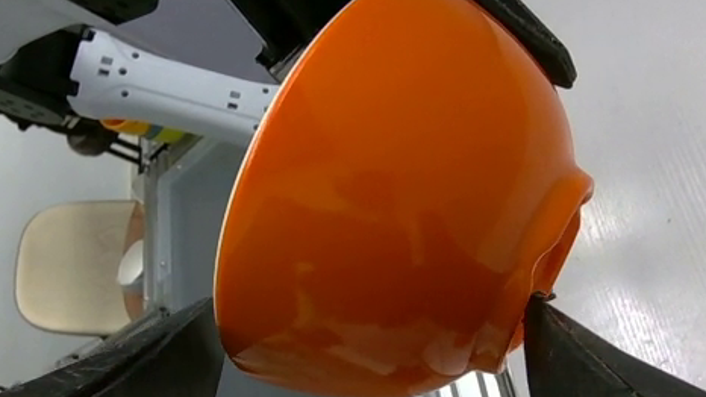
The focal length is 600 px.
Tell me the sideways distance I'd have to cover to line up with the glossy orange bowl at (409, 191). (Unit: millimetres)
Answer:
8 to the right
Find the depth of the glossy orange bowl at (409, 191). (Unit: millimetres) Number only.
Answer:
116
